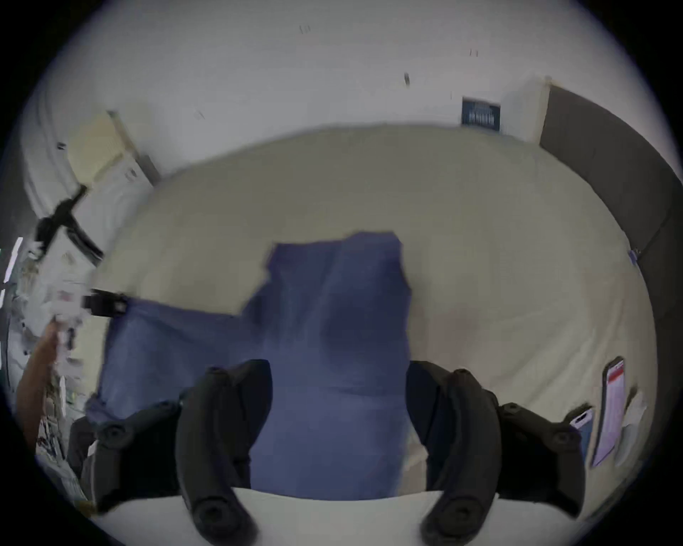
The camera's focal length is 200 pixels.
Question: What's the front-to-back distance from point [420, 344] to point [370, 137], relative to the camera?
Answer: About 303 millimetres further away.

Question: What's the distance to point [500, 378] from the camera position?
Answer: About 137 millimetres.

Question: What distance separates point [458, 128] from the camera?
Answer: Roughly 489 millimetres.

Question: Tell me the distance from the viewpoint to point [439, 150].
Answer: Roughly 383 millimetres from the viewpoint.

Question: Of the two, point [319, 173] and point [443, 188], which one is farther back?
Answer: Point [319, 173] lies farther out.

